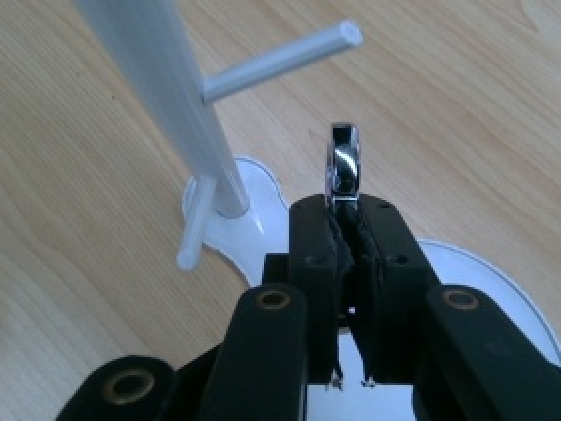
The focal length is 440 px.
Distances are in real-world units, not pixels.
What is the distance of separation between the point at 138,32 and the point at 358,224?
2.69 inches

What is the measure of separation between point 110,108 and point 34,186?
6.8cm

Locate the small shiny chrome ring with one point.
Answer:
(344, 162)

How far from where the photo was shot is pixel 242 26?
30.0 centimetres

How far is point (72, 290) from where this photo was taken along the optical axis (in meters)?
0.261

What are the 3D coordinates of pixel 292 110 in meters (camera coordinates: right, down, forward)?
(0.008, -0.065, 0.282)

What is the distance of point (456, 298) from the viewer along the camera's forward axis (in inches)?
2.85

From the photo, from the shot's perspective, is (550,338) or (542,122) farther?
(542,122)

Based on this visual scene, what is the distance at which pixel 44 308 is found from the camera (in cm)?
25.9

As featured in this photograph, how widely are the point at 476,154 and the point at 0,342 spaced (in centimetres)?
30.4

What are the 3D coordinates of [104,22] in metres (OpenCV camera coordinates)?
(-0.040, -0.043, 0.099)

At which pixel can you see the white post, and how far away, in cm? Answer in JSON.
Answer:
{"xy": [150, 76], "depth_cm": 11.7}

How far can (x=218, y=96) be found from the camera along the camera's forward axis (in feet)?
0.428

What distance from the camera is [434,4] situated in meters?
0.294

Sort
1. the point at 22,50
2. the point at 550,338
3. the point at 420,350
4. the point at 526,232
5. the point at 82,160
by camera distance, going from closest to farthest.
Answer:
the point at 420,350, the point at 550,338, the point at 526,232, the point at 82,160, the point at 22,50

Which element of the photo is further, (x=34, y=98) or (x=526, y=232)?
(x=34, y=98)

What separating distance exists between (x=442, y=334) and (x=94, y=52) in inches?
12.11

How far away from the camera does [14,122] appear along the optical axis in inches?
11.46

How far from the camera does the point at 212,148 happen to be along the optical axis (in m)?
0.162
